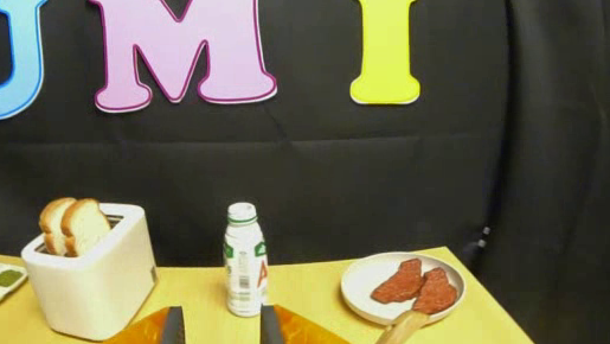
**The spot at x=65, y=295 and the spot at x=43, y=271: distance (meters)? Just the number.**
0.050

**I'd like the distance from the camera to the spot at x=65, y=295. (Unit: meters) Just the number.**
0.415

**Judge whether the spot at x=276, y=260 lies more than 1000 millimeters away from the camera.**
No

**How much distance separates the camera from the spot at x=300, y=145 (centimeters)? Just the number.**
74.8

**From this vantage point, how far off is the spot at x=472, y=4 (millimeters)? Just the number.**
741

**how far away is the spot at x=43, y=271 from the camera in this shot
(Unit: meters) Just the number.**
0.401

